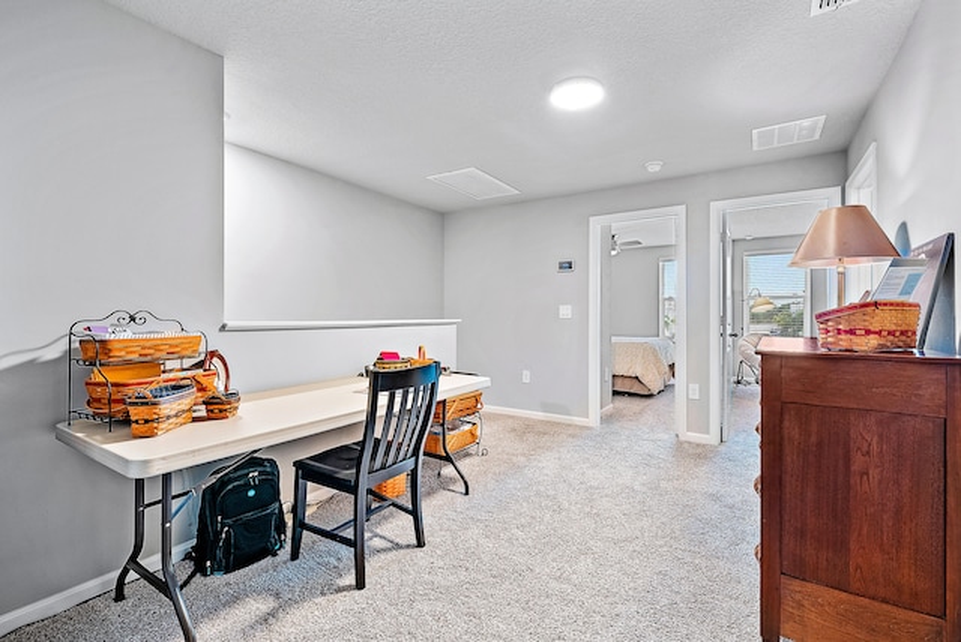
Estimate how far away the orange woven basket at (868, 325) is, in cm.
133.5
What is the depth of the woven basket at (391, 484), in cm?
265.8
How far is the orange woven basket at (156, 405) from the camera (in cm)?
151.8
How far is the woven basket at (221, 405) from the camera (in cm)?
177.7
